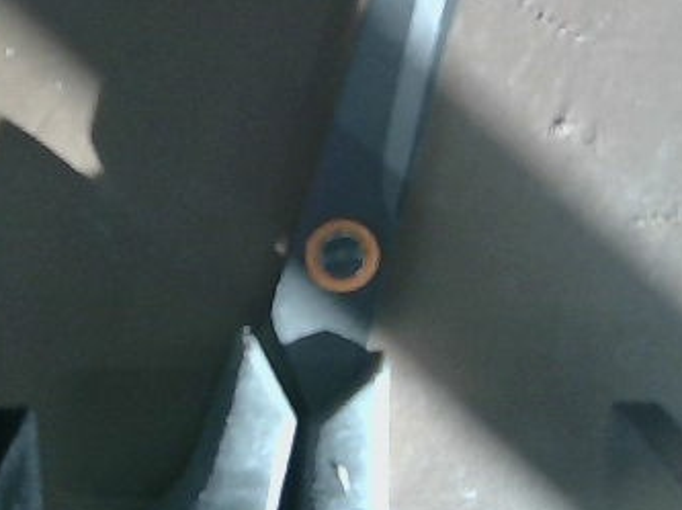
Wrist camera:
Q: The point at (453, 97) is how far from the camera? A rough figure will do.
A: 140 mm
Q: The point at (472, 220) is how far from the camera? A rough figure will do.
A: 145 mm
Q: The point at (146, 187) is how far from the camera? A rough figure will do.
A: 140 mm
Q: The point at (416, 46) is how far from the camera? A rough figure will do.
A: 137 mm
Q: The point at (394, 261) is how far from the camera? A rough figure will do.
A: 146 mm
